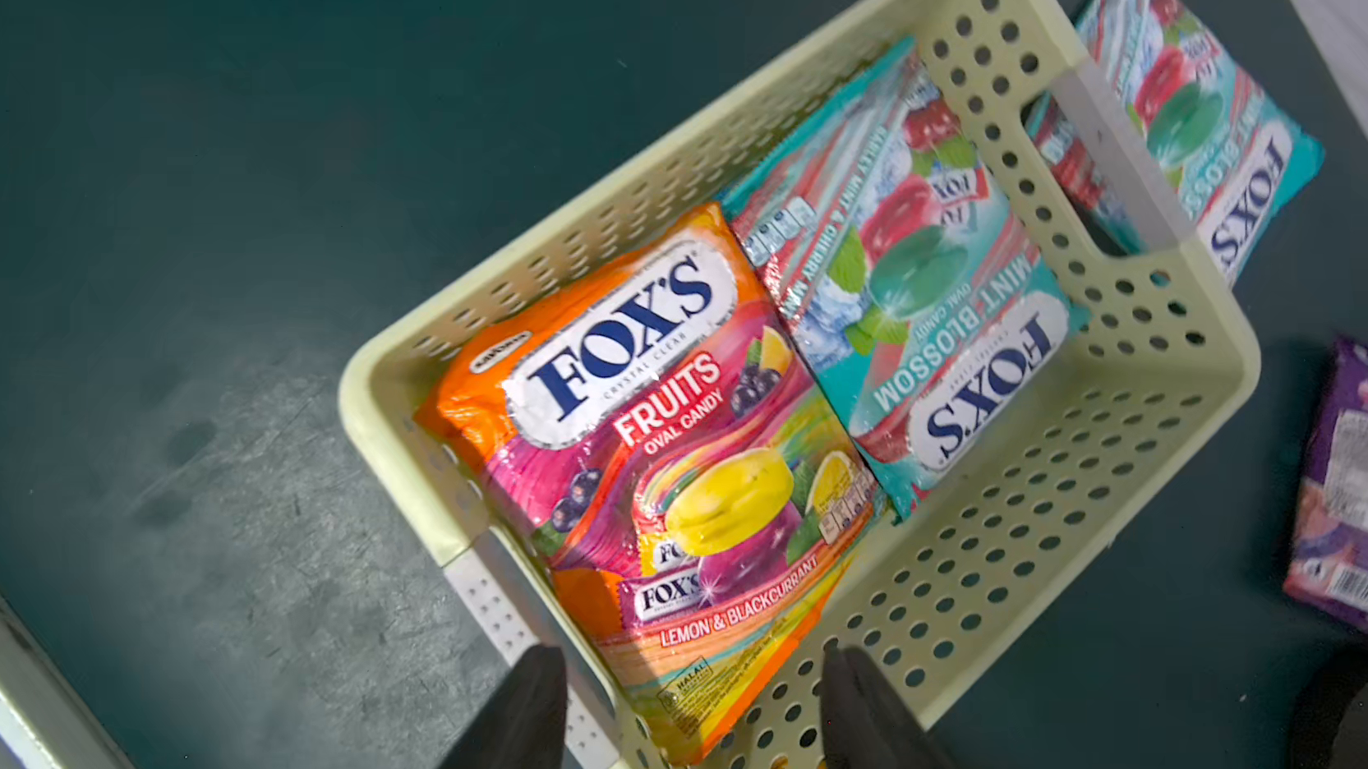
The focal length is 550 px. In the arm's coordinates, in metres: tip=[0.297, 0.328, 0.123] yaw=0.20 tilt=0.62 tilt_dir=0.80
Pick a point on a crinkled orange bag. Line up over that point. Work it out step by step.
Crinkled orange bag: at (642, 424)
Spot straight below the gripper: (539, 503)
Error right in the picture ≈ 0.034 m
Error up in the picture ≈ 0.022 m
Picture right, in the arm's axes = (cos(yaw), sin(yaw)) = (cos(0.20), sin(0.20)) = (0.980, 0.199)
Picture up, in the arm's axes = (-sin(yaw), cos(yaw)) = (-0.199, 0.980)
Move = error right × picture right + error up × picture up = 0.034 × (0.980, 0.199) + 0.022 × (-0.199, 0.980) = (0.029, 0.028) m
Goal = tip + move = (0.297, 0.328) + (0.029, 0.028) = (0.326, 0.356) m
Length of the move = √(0.029² + 0.028²) = 0.040 m
Lined up before the move (within 0.02 m)? 0.040 ≥ 0.02, so no
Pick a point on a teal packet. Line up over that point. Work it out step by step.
Teal packet: at (1233, 154)
Spot straight below the gripper: (539, 503)
Error right in the picture ≈ 0.354 m
Error up in the picture ≈ 0.129 m
Picture right, in the arm's axes = (cos(yaw), sin(yaw)) = (cos(0.20), sin(0.20)) = (0.980, 0.199)
Picture up, in the arm's axes = (-sin(yaw), cos(yaw)) = (-0.199, 0.980)
Move = error right × picture right + error up × picture up = 0.354 × (0.980, 0.199) + 0.129 × (-0.199, 0.980) = (0.321, 0.197) m
Goal = tip + move = (0.297, 0.328) + (0.321, 0.197) = (0.618, 0.525) m
Length of the move = √(0.321² + 0.197²) = 0.377 m
Lined up before the move (within 0.02 m)? 0.377 ≥ 0.02, so no
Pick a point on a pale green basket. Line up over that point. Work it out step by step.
Pale green basket: at (954, 577)
Spot straight below the gripper: (539, 503)
Error right in the picture ≈ 0.180 m
Error up in the picture ≈ -0.057 m
Picture right, in the arm's axes = (cos(yaw), sin(yaw)) = (cos(0.20), sin(0.20)) = (0.980, 0.199)
Picture up, in the arm's axes = (-sin(yaw), cos(yaw)) = (-0.199, 0.980)
Move = error right × picture right + error up × picture up = 0.180 × (0.980, 0.199) + (-0.057) × (-0.199, 0.980) = (0.188, -0.020) m
Goal = tip + move = (0.297, 0.328) + (0.188, -0.020) = (0.485, 0.308) m
Length of the move = √(0.188² + (-0.020)²) = 0.189 m
Lined up before the move (within 0.02 m)? 0.189 ≥ 0.02, so no
